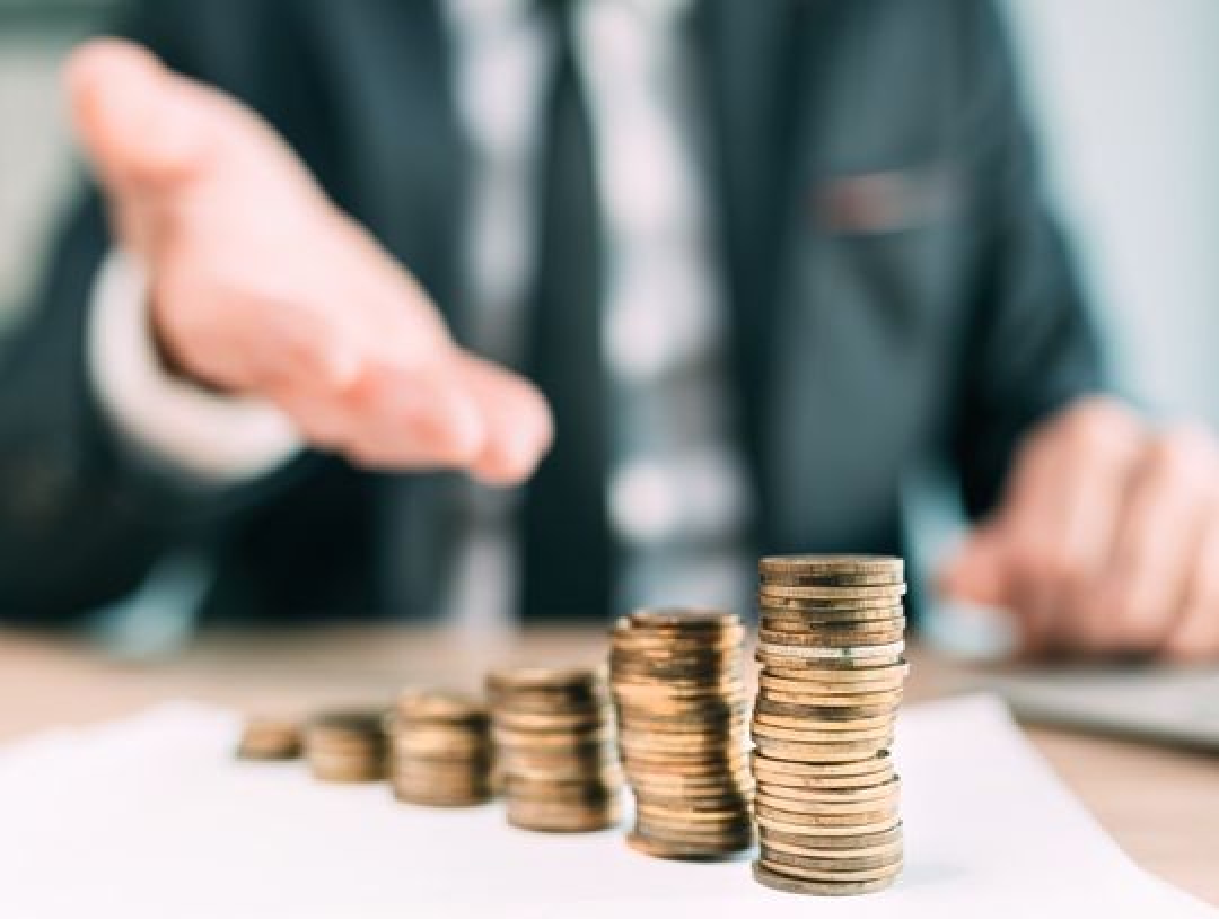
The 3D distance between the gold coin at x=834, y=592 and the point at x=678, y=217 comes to 38.0 cm.
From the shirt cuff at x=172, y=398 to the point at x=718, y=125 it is 24.1 cm.
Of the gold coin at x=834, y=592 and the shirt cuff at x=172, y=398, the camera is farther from the shirt cuff.
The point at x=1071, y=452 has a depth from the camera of 53.9 cm.
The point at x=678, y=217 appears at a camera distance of 69.5 cm.
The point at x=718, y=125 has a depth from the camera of 68.6 cm.
